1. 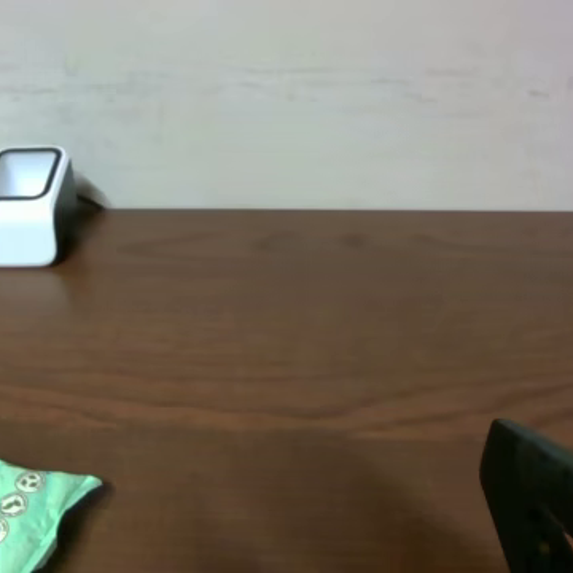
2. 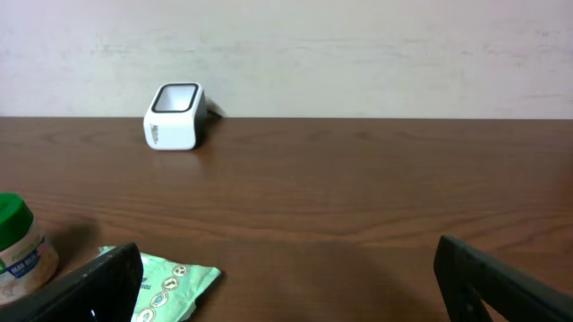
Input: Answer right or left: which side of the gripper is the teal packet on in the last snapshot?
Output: left
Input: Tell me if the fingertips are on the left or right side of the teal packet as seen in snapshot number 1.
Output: right
